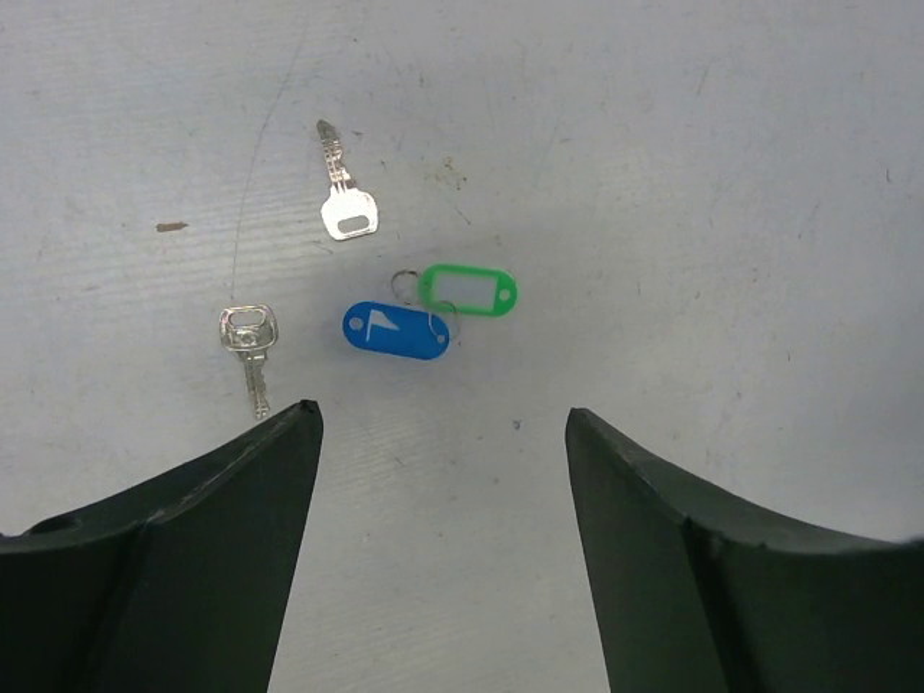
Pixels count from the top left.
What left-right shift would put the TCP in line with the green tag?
0.6 centimeters right
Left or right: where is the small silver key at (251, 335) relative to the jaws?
left
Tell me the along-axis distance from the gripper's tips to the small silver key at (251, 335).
8.6 centimeters
